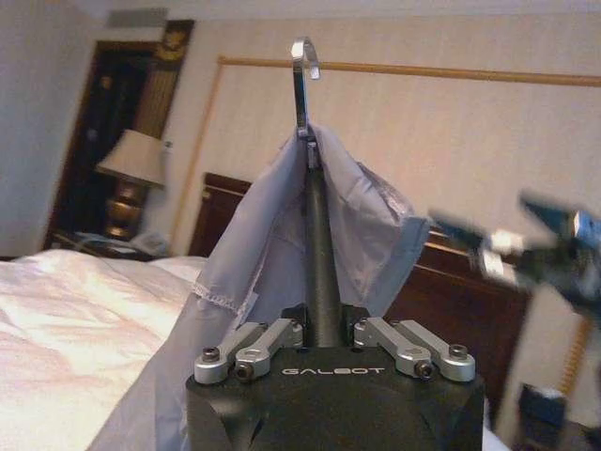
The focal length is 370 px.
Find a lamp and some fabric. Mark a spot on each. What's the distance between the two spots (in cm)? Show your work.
Lamp: at (134, 162), depth ≈ 237.8 cm
Fabric: at (84, 318), depth ≈ 105.8 cm
Offset across the image ≈ 83.2 cm
Depth offset = 237.8 − 105.8 = 132.0 cm
Total distance = √(offset across the image² + depth offset²) = √(83.2² + 132.0²) = 156.0 cm
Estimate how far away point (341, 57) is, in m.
2.16
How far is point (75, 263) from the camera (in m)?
1.46
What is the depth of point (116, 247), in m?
2.23
